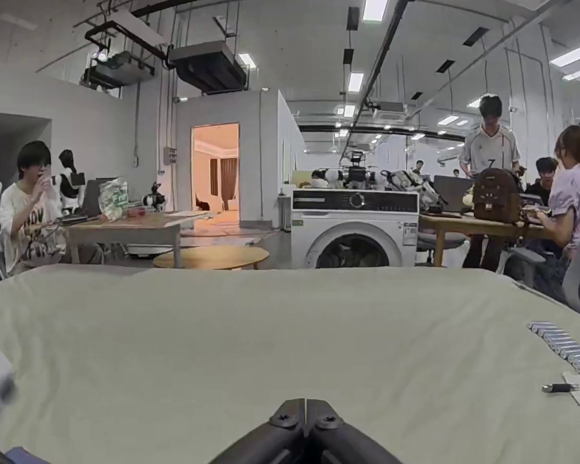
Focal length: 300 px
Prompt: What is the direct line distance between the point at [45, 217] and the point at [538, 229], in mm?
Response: 2530 mm

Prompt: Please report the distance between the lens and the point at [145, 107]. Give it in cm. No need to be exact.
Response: 554 cm

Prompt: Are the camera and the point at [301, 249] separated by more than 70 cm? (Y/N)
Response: Y

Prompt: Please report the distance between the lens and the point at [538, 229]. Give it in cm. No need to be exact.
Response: 111 cm

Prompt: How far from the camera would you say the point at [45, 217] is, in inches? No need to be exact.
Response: 49 in

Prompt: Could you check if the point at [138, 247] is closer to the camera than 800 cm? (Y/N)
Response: Y

